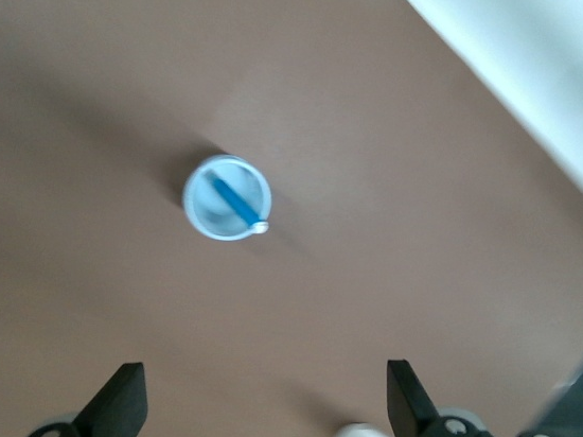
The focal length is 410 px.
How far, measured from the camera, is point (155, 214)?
52.4cm

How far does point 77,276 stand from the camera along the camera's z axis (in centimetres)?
52.2

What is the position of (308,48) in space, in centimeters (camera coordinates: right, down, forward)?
(2.2, -21.5, 51.7)

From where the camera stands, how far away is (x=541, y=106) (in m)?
0.604

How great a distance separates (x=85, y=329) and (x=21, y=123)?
267 millimetres

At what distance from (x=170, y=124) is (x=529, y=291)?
613 millimetres

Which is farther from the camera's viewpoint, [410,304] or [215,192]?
[410,304]

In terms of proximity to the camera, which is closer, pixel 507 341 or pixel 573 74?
pixel 573 74

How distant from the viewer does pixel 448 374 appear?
26.55 inches

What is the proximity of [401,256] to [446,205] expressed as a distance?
0.101 m

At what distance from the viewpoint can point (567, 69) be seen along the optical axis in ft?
1.967

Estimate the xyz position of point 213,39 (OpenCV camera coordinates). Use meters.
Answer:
(-0.094, -0.214, 0.492)

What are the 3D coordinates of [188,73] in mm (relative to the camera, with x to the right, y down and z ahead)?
(-125, -174, 494)

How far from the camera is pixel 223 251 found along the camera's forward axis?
0.553 meters

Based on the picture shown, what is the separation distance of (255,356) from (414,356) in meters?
0.256

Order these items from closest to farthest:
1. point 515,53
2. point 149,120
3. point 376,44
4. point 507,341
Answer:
1. point 149,120
2. point 376,44
3. point 515,53
4. point 507,341

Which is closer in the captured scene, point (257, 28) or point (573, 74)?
point (257, 28)

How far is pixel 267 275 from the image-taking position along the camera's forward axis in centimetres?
57.2

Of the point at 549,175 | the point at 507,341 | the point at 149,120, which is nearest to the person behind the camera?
the point at 149,120

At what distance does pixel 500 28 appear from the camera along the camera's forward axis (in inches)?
22.27

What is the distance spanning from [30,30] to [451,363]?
2.438 feet

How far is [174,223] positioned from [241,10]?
0.275 meters

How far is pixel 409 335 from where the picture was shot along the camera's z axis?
0.642 metres
